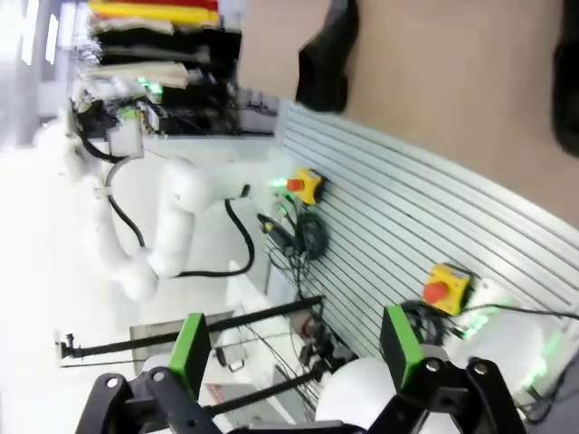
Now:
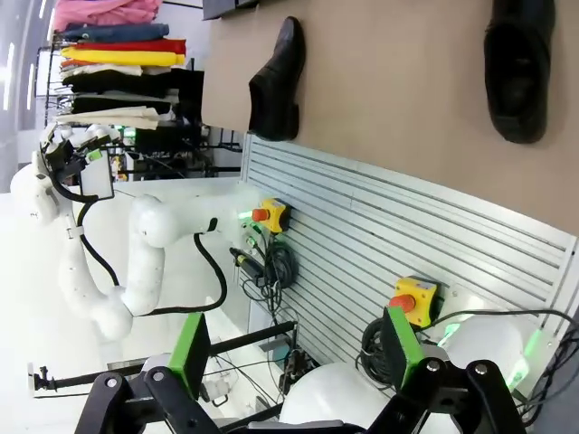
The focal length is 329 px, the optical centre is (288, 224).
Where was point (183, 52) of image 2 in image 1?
[215, 9]
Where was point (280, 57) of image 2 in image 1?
[333, 28]
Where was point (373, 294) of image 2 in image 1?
[404, 276]
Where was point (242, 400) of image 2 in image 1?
[260, 368]
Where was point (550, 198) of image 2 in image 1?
out of view
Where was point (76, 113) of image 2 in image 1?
[102, 67]
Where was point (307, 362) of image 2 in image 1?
[329, 335]
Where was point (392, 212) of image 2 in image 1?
[432, 198]
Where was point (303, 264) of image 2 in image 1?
[334, 238]
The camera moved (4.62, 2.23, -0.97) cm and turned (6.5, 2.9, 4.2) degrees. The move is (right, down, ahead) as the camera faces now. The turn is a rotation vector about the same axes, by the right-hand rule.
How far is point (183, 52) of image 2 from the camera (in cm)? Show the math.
Same point in image 1: (215, 9)
Lens distortion: too large to triangulate
Depth ≈ 179.1 cm
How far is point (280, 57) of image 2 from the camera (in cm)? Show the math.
Same point in image 1: (333, 28)
Lens distortion: too large to triangulate
Depth ≈ 59.7 cm
